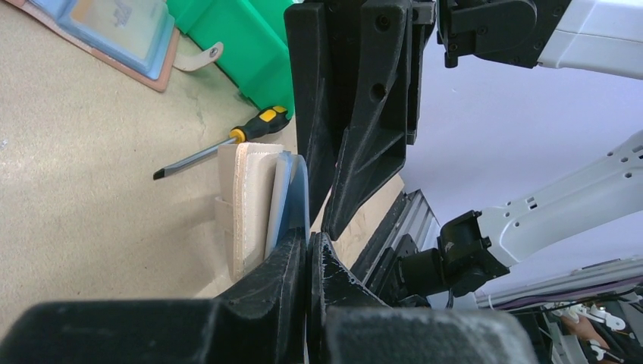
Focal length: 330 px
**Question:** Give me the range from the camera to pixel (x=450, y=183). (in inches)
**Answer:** 28.3 in

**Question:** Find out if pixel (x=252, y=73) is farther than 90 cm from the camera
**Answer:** no

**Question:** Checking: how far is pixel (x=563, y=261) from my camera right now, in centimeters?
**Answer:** 67.8 cm

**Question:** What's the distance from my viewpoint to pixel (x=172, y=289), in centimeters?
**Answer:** 22.9 cm

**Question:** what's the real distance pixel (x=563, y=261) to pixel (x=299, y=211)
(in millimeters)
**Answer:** 758 mm

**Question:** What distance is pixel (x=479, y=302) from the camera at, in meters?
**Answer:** 0.750 m

